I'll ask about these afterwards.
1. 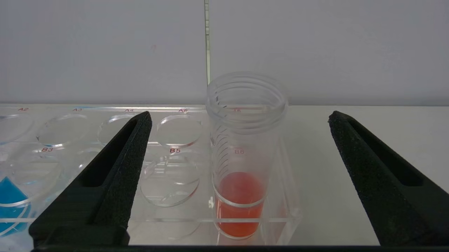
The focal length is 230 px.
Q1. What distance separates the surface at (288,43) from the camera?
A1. approximately 24.5 centimetres

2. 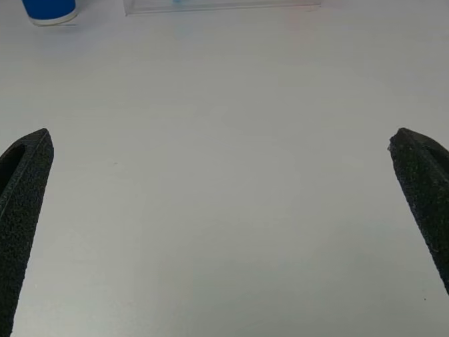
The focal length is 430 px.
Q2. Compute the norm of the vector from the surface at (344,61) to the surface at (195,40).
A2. approximately 15.7 centimetres

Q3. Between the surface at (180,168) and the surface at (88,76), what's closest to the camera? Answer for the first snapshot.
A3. the surface at (180,168)

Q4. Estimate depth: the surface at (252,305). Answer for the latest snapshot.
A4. approximately 23.4 centimetres

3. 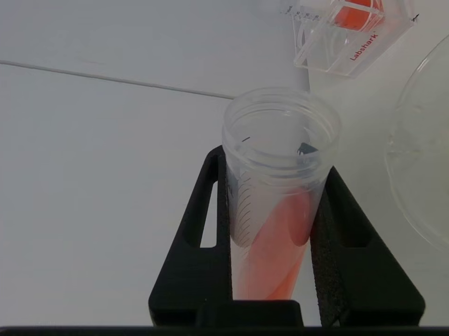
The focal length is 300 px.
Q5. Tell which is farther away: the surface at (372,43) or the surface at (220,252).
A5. the surface at (372,43)

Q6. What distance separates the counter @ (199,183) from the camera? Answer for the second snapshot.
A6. approximately 30.1 centimetres

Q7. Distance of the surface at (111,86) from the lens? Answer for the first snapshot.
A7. approximately 27.2 centimetres

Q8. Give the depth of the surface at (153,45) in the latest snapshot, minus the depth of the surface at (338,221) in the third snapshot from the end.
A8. 21.3 centimetres

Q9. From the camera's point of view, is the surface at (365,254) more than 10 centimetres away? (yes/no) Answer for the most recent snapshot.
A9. no

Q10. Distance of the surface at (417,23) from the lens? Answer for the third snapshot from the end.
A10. approximately 23.4 centimetres

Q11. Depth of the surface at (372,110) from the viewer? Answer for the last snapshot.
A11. approximately 31.5 centimetres

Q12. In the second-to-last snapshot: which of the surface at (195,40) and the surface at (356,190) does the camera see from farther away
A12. the surface at (195,40)

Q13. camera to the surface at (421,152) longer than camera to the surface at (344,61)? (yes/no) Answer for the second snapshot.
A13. no

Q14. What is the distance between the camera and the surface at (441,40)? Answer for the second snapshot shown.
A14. approximately 45.9 centimetres

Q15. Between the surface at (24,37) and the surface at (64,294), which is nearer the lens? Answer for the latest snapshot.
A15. the surface at (64,294)

